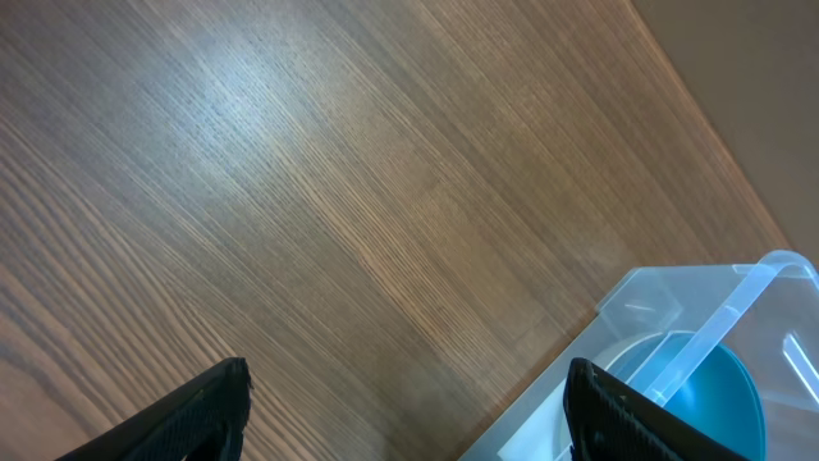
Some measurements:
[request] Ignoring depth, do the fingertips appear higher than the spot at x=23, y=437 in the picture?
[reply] Yes.
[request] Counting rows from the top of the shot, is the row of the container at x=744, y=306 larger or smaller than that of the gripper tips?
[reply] The row number is smaller for the container at x=744, y=306.
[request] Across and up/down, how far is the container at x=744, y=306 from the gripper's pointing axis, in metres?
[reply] Move the gripper 0.230 meters right and 0.098 meters down.
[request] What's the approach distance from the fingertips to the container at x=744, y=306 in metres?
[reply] The container at x=744, y=306 is 0.161 meters ahead.
